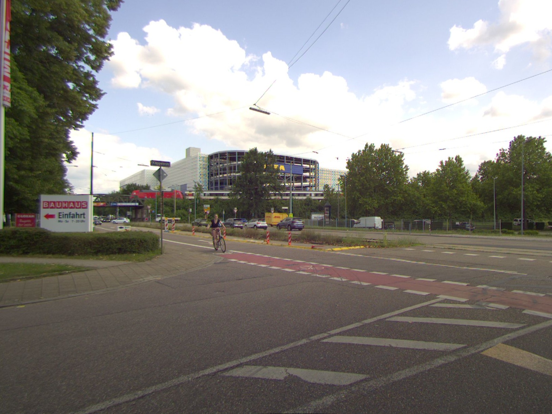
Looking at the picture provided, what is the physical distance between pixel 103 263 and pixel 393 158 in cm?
5864

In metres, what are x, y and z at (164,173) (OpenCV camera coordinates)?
(-4.46, -1.32, 14.07)

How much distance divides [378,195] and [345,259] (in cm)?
5294

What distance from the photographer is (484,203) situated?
63726mm

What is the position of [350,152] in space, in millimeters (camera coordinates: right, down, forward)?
(14527, -10164, 65198)

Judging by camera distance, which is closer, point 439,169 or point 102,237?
point 102,237

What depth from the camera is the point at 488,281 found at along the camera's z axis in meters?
7.28

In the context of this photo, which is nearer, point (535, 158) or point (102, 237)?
point (102, 237)

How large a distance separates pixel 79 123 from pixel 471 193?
63.7m

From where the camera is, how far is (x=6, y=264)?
9444 millimetres

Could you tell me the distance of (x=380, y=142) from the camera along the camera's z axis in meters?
64.5

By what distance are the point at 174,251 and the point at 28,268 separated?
576 centimetres

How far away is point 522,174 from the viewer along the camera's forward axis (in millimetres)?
63897

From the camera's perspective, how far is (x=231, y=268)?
396 inches

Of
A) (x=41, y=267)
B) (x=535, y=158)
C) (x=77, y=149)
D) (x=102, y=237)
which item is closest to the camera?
(x=41, y=267)

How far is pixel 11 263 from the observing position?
31.8 ft

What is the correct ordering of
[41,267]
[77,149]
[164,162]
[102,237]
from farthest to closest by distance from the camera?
[77,149] > [164,162] > [102,237] > [41,267]

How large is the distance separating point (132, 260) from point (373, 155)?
59.0 metres

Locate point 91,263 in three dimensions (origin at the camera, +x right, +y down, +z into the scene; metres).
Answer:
(-5.45, 1.61, 10.51)

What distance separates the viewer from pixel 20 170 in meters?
21.5

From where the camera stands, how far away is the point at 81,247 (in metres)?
12.7

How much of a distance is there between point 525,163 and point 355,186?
105ft

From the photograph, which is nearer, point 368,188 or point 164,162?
point 164,162
